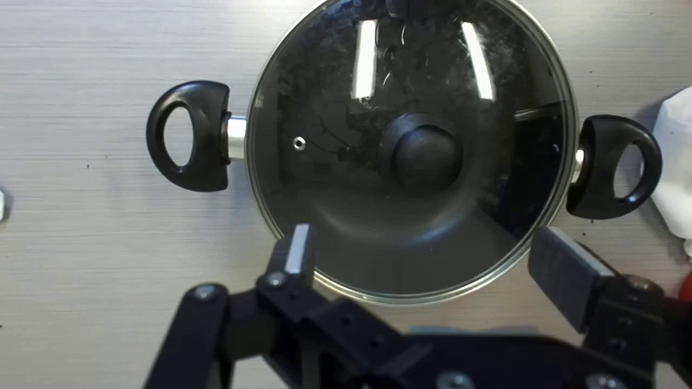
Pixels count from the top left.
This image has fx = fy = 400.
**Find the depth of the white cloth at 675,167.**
39.1 cm

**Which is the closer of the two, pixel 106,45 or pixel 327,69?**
Pixel 327,69

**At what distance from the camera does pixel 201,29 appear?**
38.3 cm

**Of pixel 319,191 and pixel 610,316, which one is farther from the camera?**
Pixel 319,191

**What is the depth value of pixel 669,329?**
11.3 cm

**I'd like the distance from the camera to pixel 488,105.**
29.9 cm

